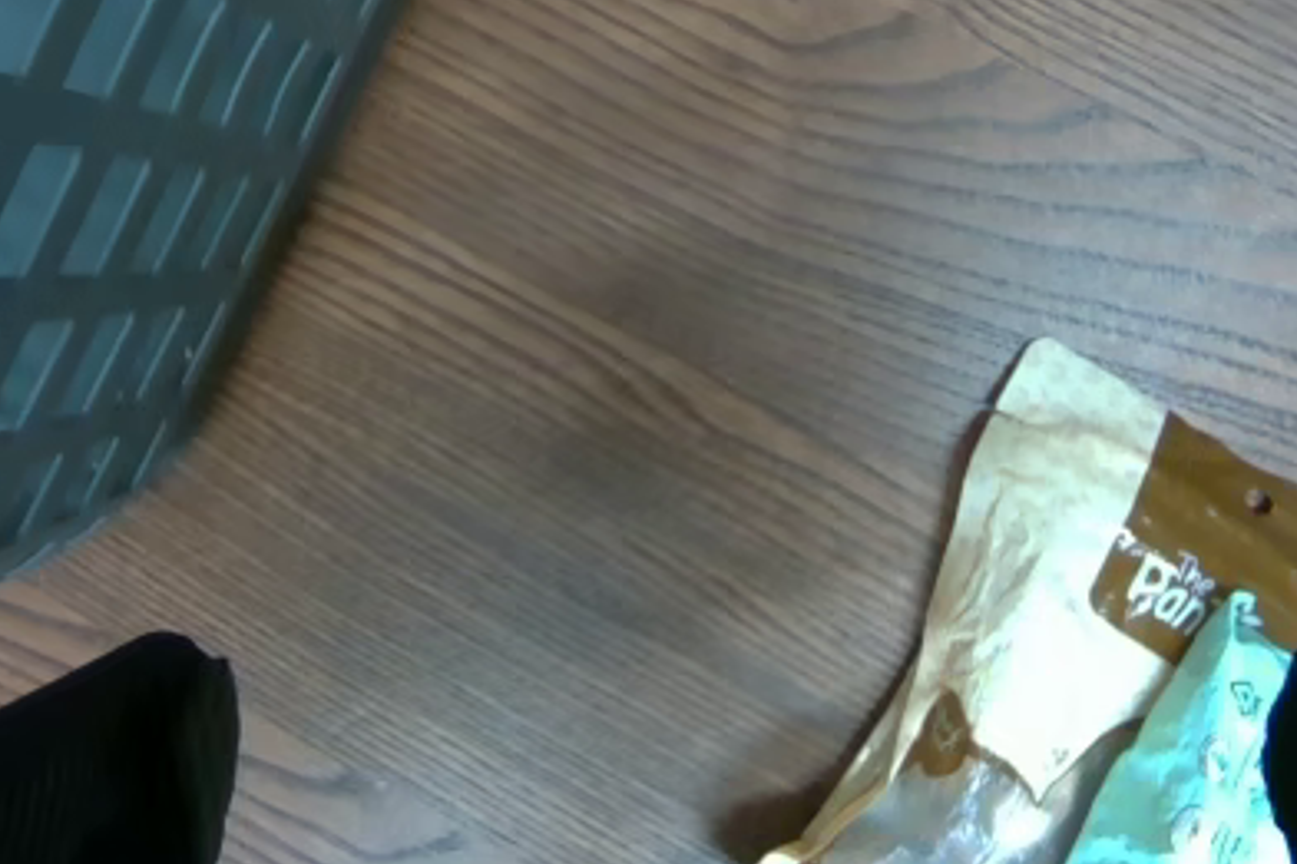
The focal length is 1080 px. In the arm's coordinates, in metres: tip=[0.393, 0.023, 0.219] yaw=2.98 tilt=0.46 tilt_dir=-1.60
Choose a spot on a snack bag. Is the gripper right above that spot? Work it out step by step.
Snack bag: pixel (1119, 521)
Where the gripper would land: (780, 436)
Offset right in the image ~ 0.092 m
Offset up in the image ~ -0.018 m
Image right, in the arm's axes = (cos(yaw), sin(yaw)) = (cos(2.98), sin(2.98)) = (-0.987, 0.161)
Image up, in the arm's axes = (-sin(yaw), cos(yaw)) = (-0.161, -0.987)
Move = offset right * image right + offset up * image up = 0.092 * (-0.987, 0.161) + (-0.018) * (-0.161, -0.987) = (-0.088, 0.033) m
New position = tip + move = (0.393, 0.023) + (-0.088, 0.033) = (0.305, 0.056) m
Length of the move = sqrt((-0.088)**2 + 0.033**2) = 0.094 m
Lined up (within 0.02 m)? 0.094 >= 0.02, so no
